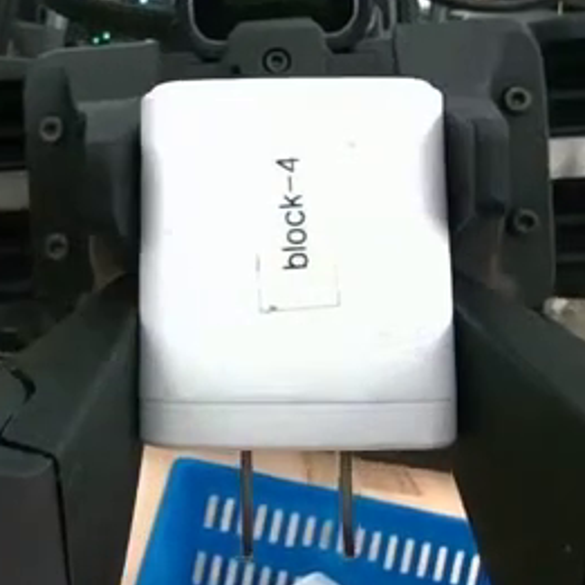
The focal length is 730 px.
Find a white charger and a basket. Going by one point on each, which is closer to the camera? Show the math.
White charger: pixel (296, 305), depth ≈ 8.8 cm
Basket: pixel (418, 556), depth ≈ 30.0 cm
Compare the depths: 8.8 < 30.0
Closer to the camera: white charger
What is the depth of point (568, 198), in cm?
15.7
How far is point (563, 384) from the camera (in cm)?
6.9
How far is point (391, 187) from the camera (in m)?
0.090
